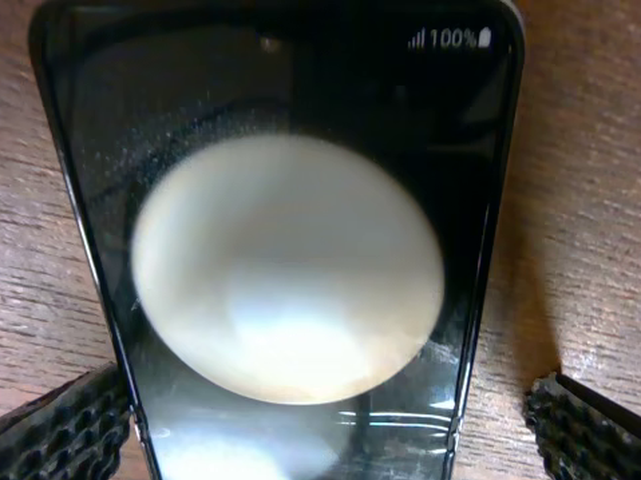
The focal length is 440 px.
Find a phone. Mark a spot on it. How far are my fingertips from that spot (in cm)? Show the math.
Where the fingertips would meet: at (338, 395), depth: about 9.5 cm
Phone: at (173, 75), depth: about 6.8 cm
Ahead = object depth - fingertip depth = 6.8 - 9.5 = -2.7 cm
Right of the fingertips: about -2.6 cm
Down from the fingertips: about -6.0 cm
Total distance = sqrt(ahead^2 + right^2 + down^2) = sqrt((-2.7)^2 + (-2.6)^2 + (-6.0)^2) = 7.1 cm
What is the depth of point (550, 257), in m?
0.085
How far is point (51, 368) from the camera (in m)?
0.101
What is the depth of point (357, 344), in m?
0.083
